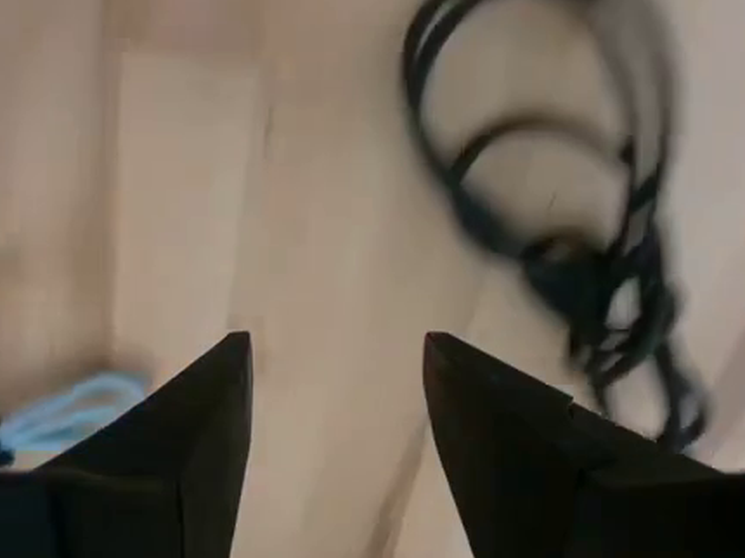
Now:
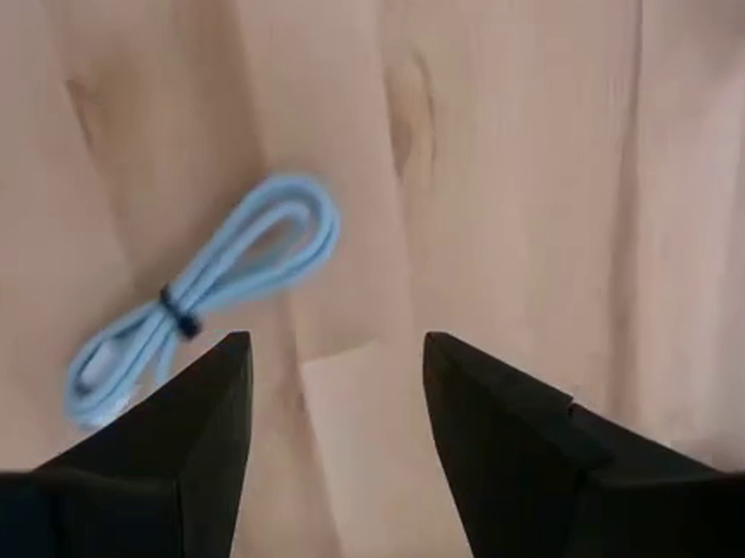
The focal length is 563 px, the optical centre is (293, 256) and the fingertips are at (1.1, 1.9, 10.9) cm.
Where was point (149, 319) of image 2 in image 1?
out of view
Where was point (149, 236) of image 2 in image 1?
[6, 374]
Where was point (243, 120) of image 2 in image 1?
[99, 322]
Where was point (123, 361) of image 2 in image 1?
out of view
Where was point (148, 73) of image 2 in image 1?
[32, 271]
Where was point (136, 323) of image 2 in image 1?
out of view
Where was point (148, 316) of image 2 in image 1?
out of view
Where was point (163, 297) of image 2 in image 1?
out of view
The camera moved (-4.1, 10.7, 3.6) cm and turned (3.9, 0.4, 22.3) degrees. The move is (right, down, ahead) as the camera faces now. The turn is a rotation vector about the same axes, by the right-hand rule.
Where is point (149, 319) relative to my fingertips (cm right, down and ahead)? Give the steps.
In image 1: out of view, so can't triangulate
Depth by eye: about 17.2 cm
Right of the camera = (x - centre x) * depth / focal length = (149 - 293) * 17.2 / 563 = -4.4 cm
Down from the camera = (y - centre y) * depth / focal length = (319 - 256) * 17.2 / 563 = 1.9 cm
From the fingertips = (right, down, depth) - fingertips = (-4.4, 1.9, 17.2) - (1.1, 1.9, 10.9) = (-5.5, 0.0, 6.3) cm
Between the fingers? no
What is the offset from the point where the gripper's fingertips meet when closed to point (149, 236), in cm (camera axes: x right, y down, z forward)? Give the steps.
In image 1: (6, 374)
Lens distortion: small
Without the rotation = (6, 374) rotated by (-3.9, -0.4, -22.3) degrees = (70, 519)
Parallax in y = 519 - 236 = 283 px
Pixels from centre = 519 - 256 = 263 px
Depth = (focal length * move down - pixels from centre * move ahead) / parallax = (563 * 10.7 - 263 * 3.6) / 283 = (6024.1 - 946.8) / 283 = 5077.3 / 283 = 17.9 cm
Right of the camera = (x - centre x) * depth / focal length = (149 - 293) * 17.9 / 563 = -4.6 cm
Down from the camera = (y - centre y) * depth / focal length = (236 - 256) * 17.9 / 563 = -0.6 cm
From the fingertips = (right, down, depth) - fingertips = (-4.6, -0.6, 17.9) - (1.1, 1.9, 10.9) = (-5.7, -2.5, 7.0) cm
Between the fingers? no
